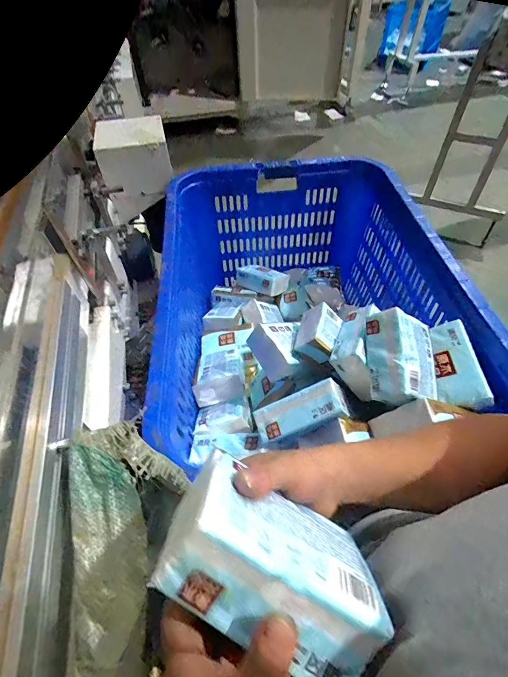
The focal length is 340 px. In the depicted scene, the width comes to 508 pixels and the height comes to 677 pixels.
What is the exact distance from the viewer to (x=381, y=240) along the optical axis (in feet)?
2.588

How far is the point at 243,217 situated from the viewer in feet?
2.881

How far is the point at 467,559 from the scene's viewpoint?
0.176m

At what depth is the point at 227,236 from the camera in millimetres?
909

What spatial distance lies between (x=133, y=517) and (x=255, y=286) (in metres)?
0.681

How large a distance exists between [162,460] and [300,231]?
0.732 m

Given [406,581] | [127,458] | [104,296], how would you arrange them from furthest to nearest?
[104,296] → [127,458] → [406,581]

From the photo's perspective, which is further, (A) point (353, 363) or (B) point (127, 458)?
(A) point (353, 363)

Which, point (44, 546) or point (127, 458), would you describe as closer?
point (44, 546)

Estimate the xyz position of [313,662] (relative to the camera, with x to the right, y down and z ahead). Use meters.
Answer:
(0.032, 0.171, 0.180)

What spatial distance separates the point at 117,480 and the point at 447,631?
257mm

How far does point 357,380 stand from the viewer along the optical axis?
1.557ft

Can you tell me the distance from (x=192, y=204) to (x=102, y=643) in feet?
2.515

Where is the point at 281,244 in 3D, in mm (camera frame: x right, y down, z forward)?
(77, -259, 941)

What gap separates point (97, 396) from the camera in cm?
47.2

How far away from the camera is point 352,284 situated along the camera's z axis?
954mm

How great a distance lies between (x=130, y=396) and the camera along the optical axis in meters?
0.561

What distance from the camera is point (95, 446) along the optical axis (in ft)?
1.049

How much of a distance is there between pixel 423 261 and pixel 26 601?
0.675 metres

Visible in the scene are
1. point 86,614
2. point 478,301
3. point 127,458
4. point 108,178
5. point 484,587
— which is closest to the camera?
point 484,587

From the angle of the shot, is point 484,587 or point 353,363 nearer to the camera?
point 484,587

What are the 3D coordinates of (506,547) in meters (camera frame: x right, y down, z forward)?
(0.123, 0.102, 0.166)

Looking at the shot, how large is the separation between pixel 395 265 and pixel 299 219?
283 mm
